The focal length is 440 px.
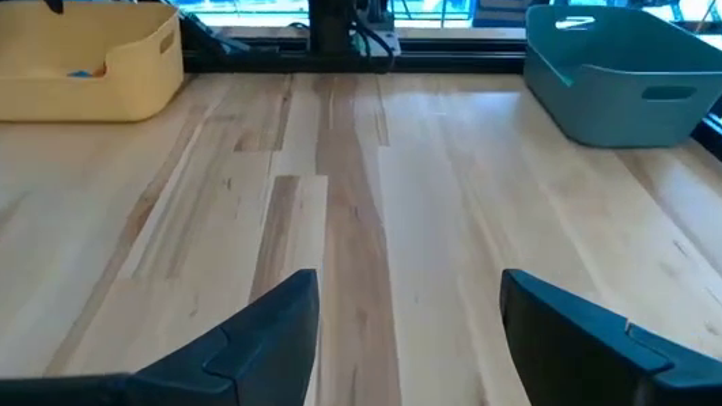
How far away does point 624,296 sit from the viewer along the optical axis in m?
0.27

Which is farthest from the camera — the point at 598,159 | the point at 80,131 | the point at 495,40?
the point at 495,40

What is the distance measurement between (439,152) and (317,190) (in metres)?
0.12

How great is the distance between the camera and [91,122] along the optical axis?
1.455 ft

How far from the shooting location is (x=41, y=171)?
0.38 metres

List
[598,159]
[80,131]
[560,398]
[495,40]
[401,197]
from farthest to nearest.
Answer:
[495,40]
[80,131]
[598,159]
[401,197]
[560,398]

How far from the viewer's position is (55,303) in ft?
0.88

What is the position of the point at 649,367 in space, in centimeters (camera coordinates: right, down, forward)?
(4.0, 2.3, 5.9)

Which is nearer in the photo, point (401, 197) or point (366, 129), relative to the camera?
point (401, 197)

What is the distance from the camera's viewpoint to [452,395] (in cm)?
22.2

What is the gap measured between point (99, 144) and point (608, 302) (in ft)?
1.42

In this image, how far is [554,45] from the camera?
53.2 cm

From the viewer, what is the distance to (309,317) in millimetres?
94

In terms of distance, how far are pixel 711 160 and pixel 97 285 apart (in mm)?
513

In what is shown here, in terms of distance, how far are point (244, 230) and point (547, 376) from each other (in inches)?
10.53

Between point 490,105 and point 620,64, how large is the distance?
18.7cm

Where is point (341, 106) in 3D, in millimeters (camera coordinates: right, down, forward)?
(-20, -103, 477)

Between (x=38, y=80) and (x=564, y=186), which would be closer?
(x=564, y=186)

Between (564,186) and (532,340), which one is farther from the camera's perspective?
(564,186)

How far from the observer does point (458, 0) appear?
314.7 cm

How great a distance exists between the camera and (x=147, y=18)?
48.6cm

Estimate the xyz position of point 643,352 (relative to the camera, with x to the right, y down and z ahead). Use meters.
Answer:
(0.041, 0.022, 0.063)

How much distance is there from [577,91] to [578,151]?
0.06 m
